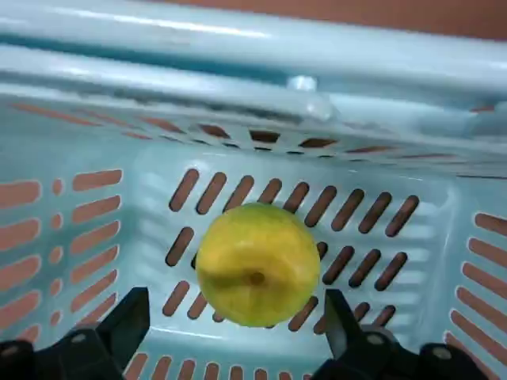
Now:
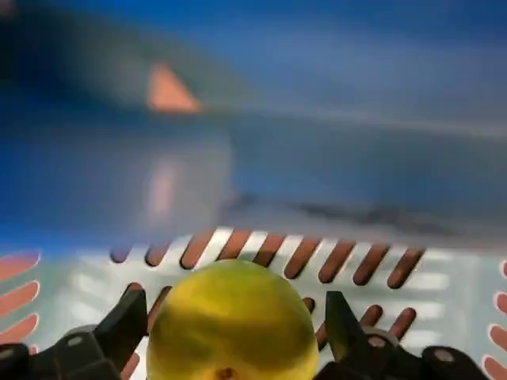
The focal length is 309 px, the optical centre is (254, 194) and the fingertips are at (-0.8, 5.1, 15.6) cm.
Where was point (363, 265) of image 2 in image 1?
[366, 217]
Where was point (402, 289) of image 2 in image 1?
[396, 237]
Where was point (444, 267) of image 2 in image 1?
[431, 220]
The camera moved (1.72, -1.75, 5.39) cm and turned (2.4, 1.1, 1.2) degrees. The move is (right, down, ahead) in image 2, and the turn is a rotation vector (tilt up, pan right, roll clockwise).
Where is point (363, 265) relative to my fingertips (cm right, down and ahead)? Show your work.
Same point in image 1: (366, 217)
Lens distortion: small
Without the rotation = (366, 217) rotated by (-2.4, -1.1, -1.2) degrees = (360, 228)
Disparity in y = 228 - 265 = -37 px
Pixels from centre = 228 - 194 = 34 px
Depth = (focal length · move down - pixels from centre · move ahead) / disparity = (309 · (-1.75) - 34 · 5.39) / (-37) = (-540.75 - 183.26) / (-37) = -724.01 / (-37) = 19.6 cm
Right of the camera = (x - centre x) · depth / focal length = (363 - 254) · 19.6 / 309 = 6.9 cm
Down from the camera = (y - centre y) · depth / focal length = (265 - 194) · 19.6 / 309 = 4.5 cm
Offset = (right, down, depth) - fingertips = (6.9, 4.5, 19.6) - (-0.8, 5.1, 15.6) = (7.7, -0.6, 4.0) cm
Between the fingers? no
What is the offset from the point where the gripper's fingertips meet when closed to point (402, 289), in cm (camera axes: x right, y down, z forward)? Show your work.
Same point in image 1: (396, 237)
Lens distortion: small
Without the rotation = (396, 237) rotated by (-2.4, -1.1, -1.2) degrees = (391, 247)
Disparity in y = 247 - 289 = -42 px
Pixels from centre = 247 - 194 = 53 px
Depth = (focal length · move down - pixels from centre · move ahead) / disparity = (309 · (-1.75) - 53 · 5.39) / (-42) = (-540.75 - 285.67) / (-42) = -826.42 / (-42) = 19.7 cm
Right of the camera = (x - centre x) · depth / focal length = (402 - 254) · 19.7 / 309 = 9.4 cm
Down from the camera = (y - centre y) · depth / focal length = (289 - 194) · 19.7 / 309 = 6.1 cm
Offset = (right, down, depth) - fingertips = (9.4, 6.1, 19.7) - (-0.8, 5.1, 15.6) = (10.2, 1.0, 4.1) cm
Between the fingers? no
